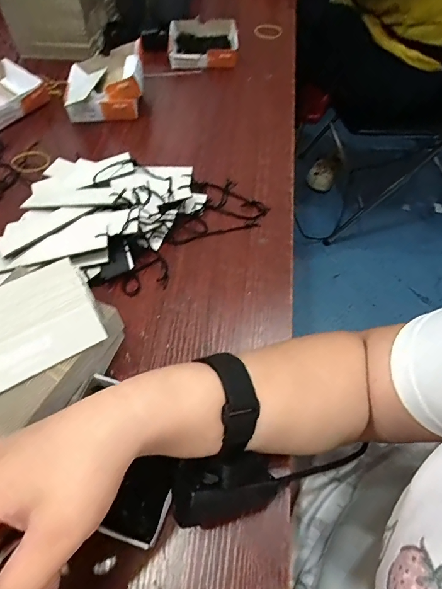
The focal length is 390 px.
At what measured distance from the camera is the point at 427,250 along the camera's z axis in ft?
4.428

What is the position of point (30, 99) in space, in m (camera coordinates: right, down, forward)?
(-0.282, -0.289, 0.573)

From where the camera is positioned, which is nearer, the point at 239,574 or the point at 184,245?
the point at 239,574

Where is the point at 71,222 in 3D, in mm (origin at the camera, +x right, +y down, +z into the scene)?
(-163, -78, 419)

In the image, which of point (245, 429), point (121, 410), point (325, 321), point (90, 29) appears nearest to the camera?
point (121, 410)

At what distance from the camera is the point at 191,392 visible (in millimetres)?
229

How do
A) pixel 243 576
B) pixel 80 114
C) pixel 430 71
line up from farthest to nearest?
pixel 430 71, pixel 80 114, pixel 243 576

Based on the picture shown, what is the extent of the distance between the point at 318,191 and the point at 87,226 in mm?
1274

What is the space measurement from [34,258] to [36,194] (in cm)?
11.8

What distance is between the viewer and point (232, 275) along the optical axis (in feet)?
1.405

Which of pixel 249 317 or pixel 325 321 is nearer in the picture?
pixel 249 317

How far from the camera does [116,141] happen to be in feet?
1.860

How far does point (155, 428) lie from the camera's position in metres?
0.212

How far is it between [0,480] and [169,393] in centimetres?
9.0

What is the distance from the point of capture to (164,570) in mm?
281

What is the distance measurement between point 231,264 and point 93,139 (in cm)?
30.6

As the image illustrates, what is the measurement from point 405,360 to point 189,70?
607mm

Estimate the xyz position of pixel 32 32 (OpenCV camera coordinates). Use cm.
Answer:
(-31.2, -43.3, 64.1)

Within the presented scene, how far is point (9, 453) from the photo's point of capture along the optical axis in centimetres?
18.5

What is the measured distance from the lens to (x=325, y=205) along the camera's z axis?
154.5 centimetres

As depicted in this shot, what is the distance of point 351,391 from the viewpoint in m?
0.293

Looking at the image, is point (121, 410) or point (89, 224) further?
point (89, 224)

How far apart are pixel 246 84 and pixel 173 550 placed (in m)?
0.649
